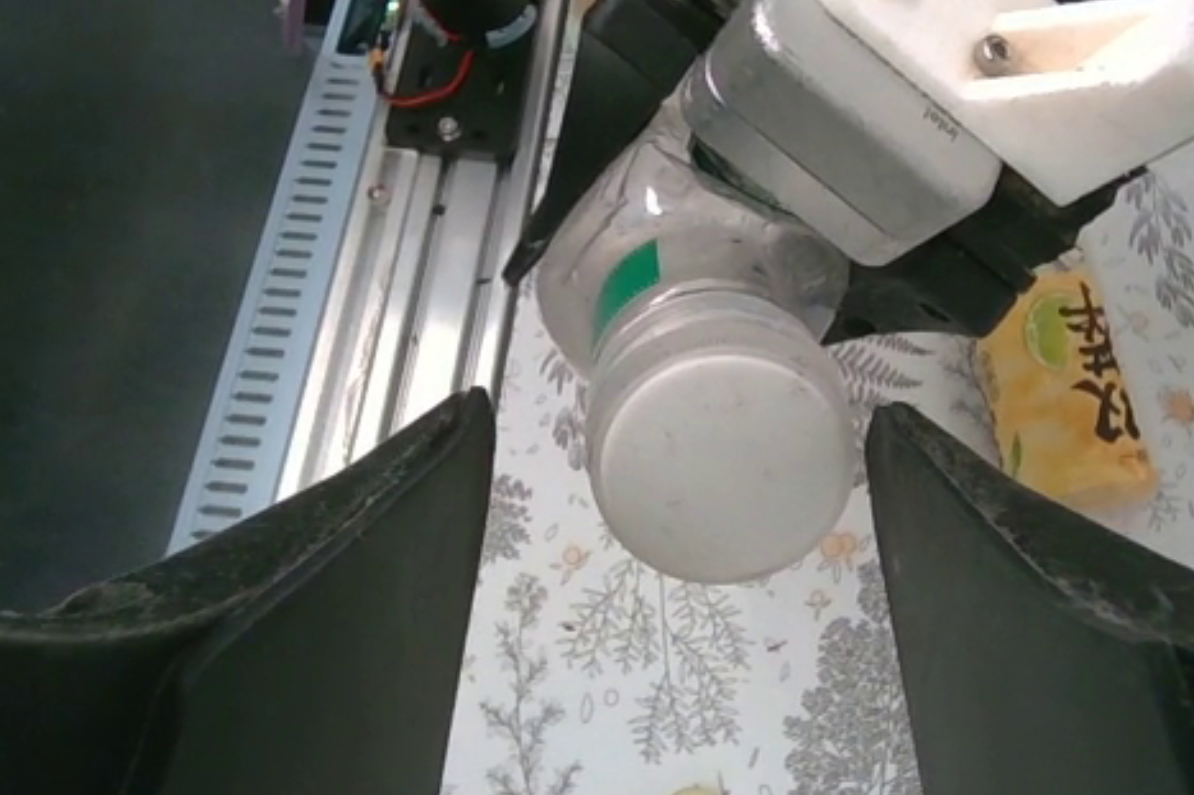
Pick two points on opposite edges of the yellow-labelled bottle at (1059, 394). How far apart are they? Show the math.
Physical span ≈ 6.0 cm
Edge pixels: (992, 416), (1124, 375)
Span in the image = √((1124 - 992)² + (416 - 375)²) = 138 px
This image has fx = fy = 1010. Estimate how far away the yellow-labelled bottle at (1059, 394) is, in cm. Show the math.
Depth = focal length × physical span / span in the image = 1010 × 6.0 / 138 = 43.9 cm
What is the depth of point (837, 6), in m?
0.132
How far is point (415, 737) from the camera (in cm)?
10.8
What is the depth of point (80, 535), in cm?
44.2
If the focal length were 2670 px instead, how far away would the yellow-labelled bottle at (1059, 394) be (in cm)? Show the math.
Depth = focal length × physical span / span in the image = 2670 × 6.0 / 138 = 116.1 cm
